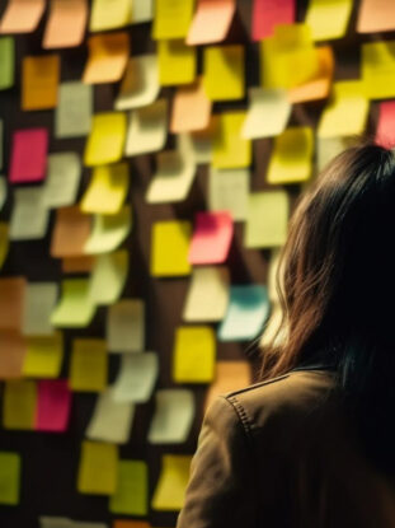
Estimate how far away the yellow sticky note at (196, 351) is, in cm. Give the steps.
Edges: (194, 325), (194, 383)
Physical span ≈ 8.4 cm
Span in pixels = 383 − 325 = 58 px
Focal length ≈ 2450 px
Depth = focal length × physical span / span in pixels = 2450 × 8.4 / 58 = 354.8 cm
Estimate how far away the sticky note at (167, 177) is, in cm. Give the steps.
Edges: (170, 151), (170, 203)
Physical span ≈ 7.5 cm
Span in pixels = 203 − 151 = 52 px
Depth = focal length × physical span / span in pixels = 2450 × 7.5 / 52 = 353.4 cm
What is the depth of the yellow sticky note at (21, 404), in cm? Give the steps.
Edges: (19, 380), (19, 430)
Physical span ≈ 7.5 cm
Span in pixels = 430 − 380 = 50 px
Depth = focal length × physical span / span in pixels = 2450 × 7.5 / 50 = 367.5 cm
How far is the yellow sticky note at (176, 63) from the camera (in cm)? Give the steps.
Edges: (176, 39), (176, 86)
Physical span ≈ 6.7 cm
Span in pixels = 86 − 39 = 47 px
Depth = focal length × physical span / span in pixels = 2450 × 6.7 / 47 = 349.3 cm
